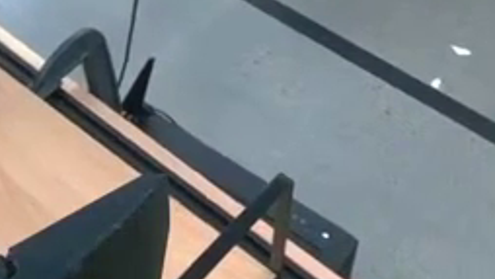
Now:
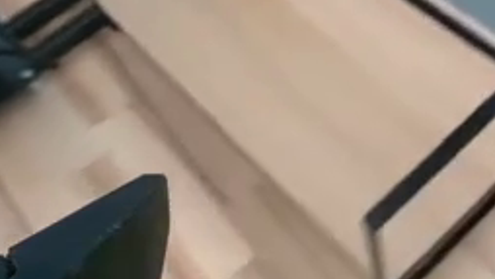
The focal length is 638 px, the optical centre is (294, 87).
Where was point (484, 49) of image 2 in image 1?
[200, 207]
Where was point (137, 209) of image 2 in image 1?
on the gripper
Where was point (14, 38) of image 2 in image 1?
out of view
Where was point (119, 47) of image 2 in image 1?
out of view
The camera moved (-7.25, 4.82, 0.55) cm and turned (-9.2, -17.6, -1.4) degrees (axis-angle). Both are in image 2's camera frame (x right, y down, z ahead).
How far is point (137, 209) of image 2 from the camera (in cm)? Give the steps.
In image 1: it moves with the camera, so can't triangulate
Depth: about 8.9 cm
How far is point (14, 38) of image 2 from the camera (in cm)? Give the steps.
In image 1: out of view, so can't triangulate
Depth: about 66.5 cm
